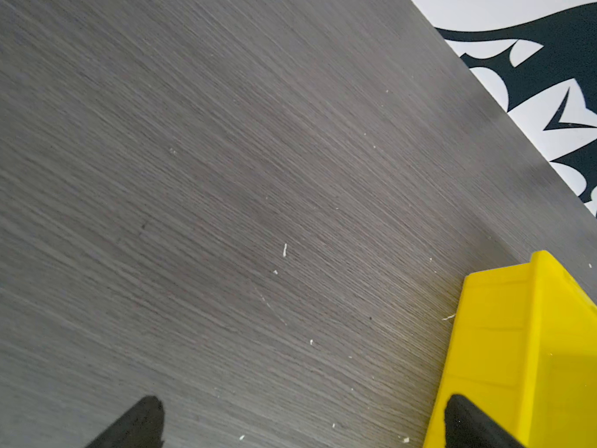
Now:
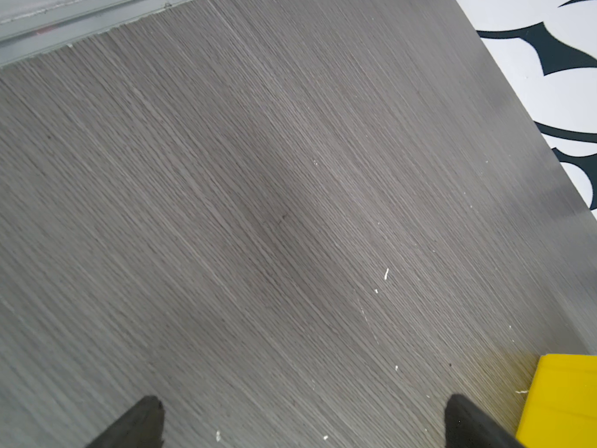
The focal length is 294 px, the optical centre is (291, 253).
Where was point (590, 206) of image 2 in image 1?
[506, 108]
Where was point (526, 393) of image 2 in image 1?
[452, 317]
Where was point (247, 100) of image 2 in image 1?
[68, 99]
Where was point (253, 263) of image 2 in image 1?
[118, 290]
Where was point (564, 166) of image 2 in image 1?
[474, 72]
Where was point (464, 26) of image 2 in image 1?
out of view
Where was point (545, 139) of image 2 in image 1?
[451, 46]
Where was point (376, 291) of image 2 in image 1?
[276, 272]
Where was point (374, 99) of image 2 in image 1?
[240, 54]
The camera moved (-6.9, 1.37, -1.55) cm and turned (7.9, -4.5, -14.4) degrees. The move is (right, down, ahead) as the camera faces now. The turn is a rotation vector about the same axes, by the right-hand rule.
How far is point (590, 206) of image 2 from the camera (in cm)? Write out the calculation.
Same point in image 1: (506, 108)
Lens distortion: small, but non-square pixels can throw off triangulation
Estimated depth ≈ 47.7 cm
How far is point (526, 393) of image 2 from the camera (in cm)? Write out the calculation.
Same point in image 1: (452, 317)
Lens distortion: small, but non-square pixels can throw off triangulation
Estimated depth ≈ 28.9 cm
